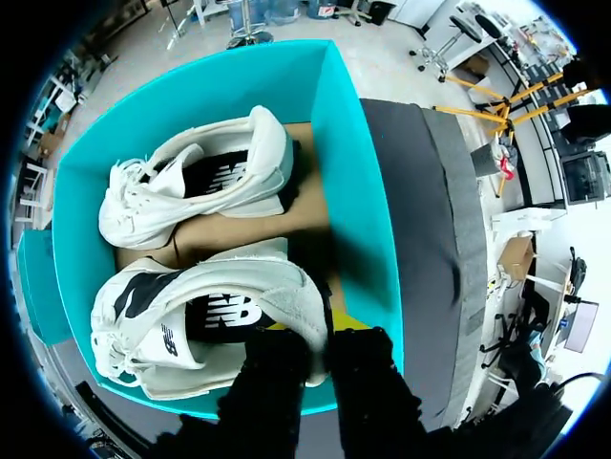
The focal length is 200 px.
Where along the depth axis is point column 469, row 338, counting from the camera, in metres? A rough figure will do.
0.30m
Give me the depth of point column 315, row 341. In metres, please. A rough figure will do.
0.08m
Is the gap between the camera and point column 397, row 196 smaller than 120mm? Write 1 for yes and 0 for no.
0
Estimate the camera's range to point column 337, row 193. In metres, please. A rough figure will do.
0.20m
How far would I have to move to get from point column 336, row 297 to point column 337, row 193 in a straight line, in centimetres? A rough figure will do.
13cm
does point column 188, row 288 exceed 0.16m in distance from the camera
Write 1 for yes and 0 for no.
0
